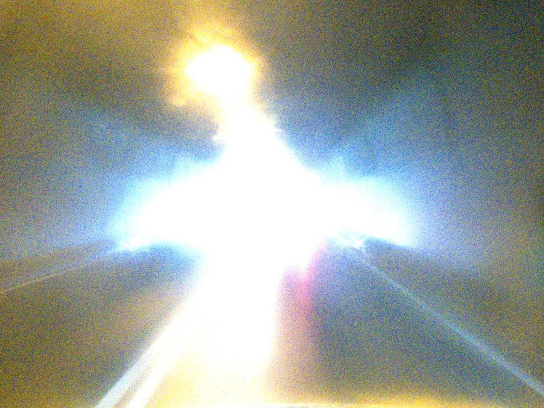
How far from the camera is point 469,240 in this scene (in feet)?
37.8

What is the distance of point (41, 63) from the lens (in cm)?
1320

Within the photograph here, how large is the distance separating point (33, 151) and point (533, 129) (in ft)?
38.6

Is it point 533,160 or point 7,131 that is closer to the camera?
point 533,160

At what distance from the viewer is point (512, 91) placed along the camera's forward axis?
9.13 metres

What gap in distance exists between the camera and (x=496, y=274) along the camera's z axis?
9442 millimetres

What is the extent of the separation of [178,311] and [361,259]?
862cm

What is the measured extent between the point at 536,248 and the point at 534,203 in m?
0.68

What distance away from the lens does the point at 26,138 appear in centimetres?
1409

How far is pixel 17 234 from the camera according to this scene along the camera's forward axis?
44.5 feet

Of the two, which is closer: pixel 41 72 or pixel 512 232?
pixel 512 232

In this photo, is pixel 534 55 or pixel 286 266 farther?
pixel 286 266

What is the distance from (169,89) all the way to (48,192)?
189 inches

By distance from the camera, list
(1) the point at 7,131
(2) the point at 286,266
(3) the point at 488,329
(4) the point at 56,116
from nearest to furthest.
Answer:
(3) the point at 488,329 → (1) the point at 7,131 → (4) the point at 56,116 → (2) the point at 286,266

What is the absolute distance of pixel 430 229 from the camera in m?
14.3

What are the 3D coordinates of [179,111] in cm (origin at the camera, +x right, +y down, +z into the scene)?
(-358, -345, 2154)

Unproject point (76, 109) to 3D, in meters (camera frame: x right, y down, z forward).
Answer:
(-5.70, -2.63, 16.29)

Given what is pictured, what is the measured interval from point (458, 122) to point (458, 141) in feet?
1.32

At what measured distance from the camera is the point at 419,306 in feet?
27.7

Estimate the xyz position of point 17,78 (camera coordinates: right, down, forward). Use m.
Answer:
(-5.78, -2.72, 12.71)

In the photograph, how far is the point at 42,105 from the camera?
14.6 meters

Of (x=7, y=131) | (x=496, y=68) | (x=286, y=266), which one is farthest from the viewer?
(x=286, y=266)

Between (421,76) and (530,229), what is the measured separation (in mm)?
6102
